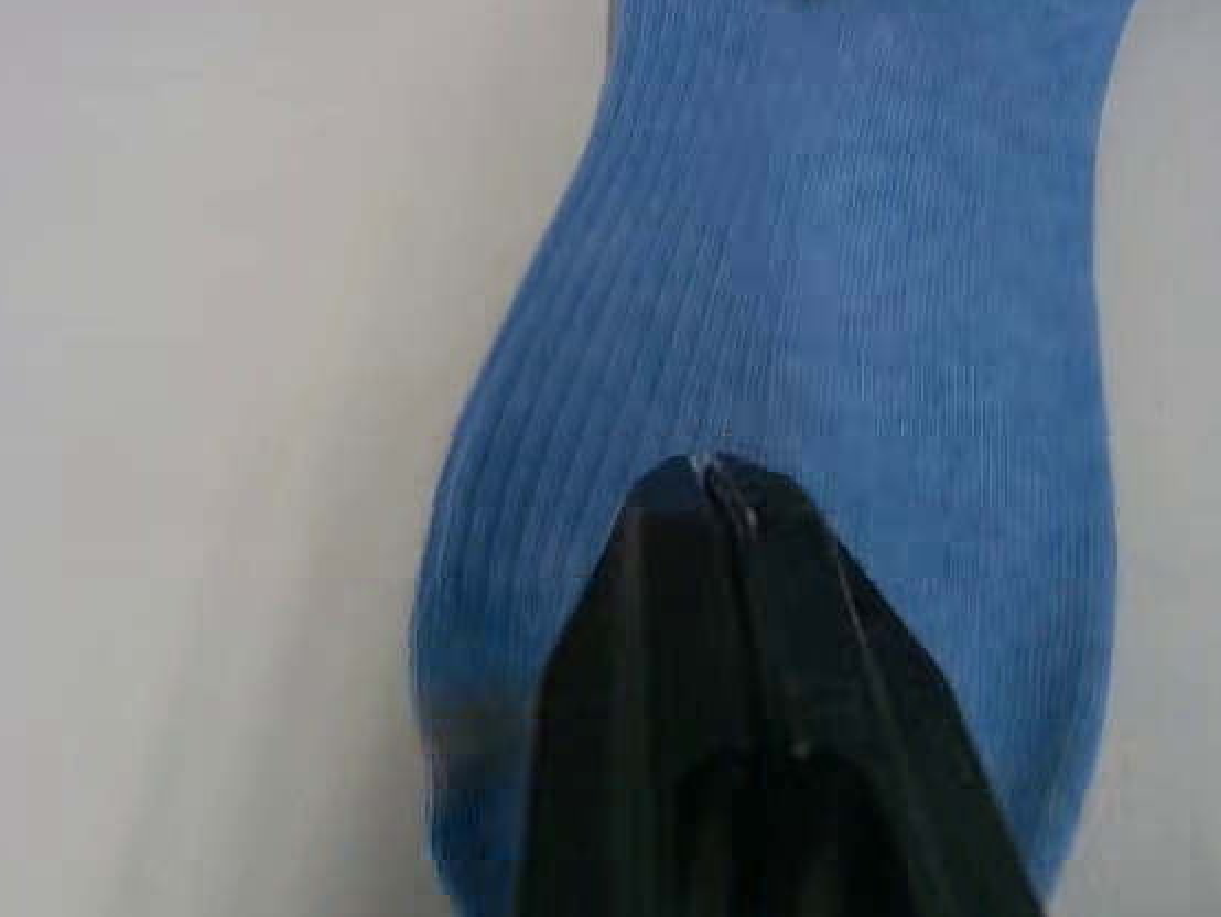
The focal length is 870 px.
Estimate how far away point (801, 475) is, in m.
0.107
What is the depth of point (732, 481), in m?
0.085
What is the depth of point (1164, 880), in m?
0.093
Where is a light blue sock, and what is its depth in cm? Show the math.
Position in the image: (814, 263)
Edge pixels: (484, 372), (1105, 422)
Size in pixels = √((1105 - 484)² + (422 - 372)²) = 623 px
True size ≈ 8.3 cm
Depth = focal length × true size / size in pixels = 870 × 8.3 / 623 = 11.6 cm
